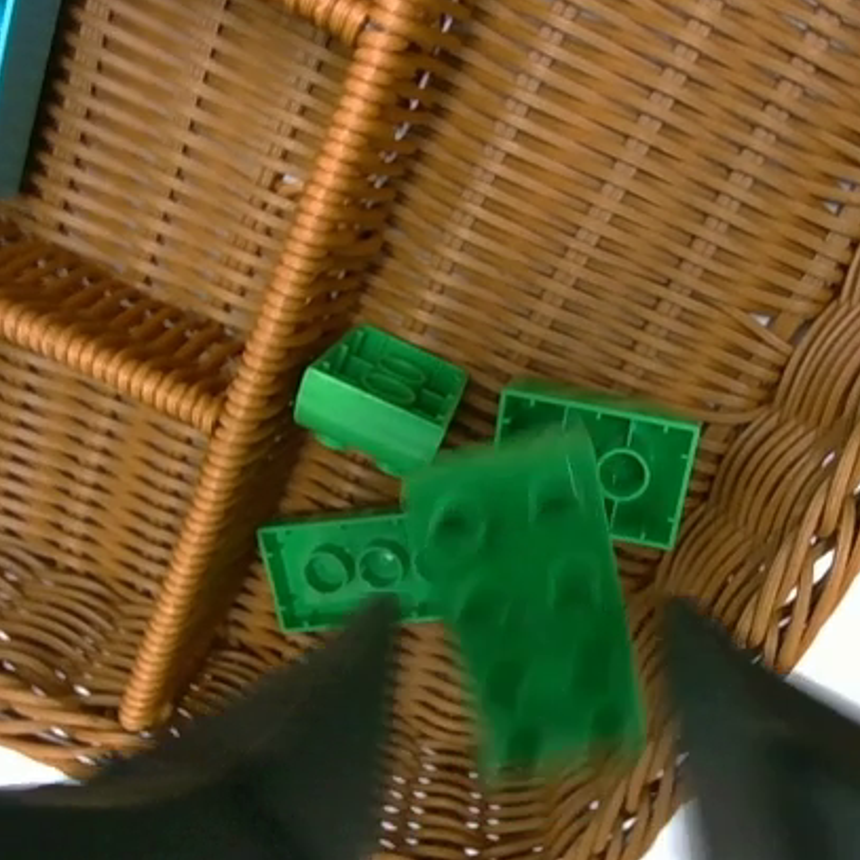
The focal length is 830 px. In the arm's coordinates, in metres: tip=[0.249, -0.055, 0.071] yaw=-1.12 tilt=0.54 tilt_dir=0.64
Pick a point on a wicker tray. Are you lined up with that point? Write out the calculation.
Wicker tray: pixel (774, 203)
Where the gripper would land: (530, 601)
Offset right in the image: about 0.051 m
Offset up in the image: about 0.070 m
Image right, in the arm's axes = (cos(yaw), sin(yaw)) = (cos(-1.12), sin(-1.12)) = (0.436, -0.900)
Image up, in the arm's axes = (-sin(yaw), cos(yaw)) = (0.900, 0.436)
Move = offset right * image right + offset up * image up = 0.051 * (0.436, -0.900) + 0.070 * (0.900, 0.436) = (0.085, -0.015) m
New position = tip + move = (0.249, -0.055) + (0.085, -0.015) = (0.334, -0.070) m
Length of the move = sqrt(0.085^2 + (-0.015)^2) = 0.086 m
Lined up (within 0.02 m)? 0.086 >= 0.02, so no
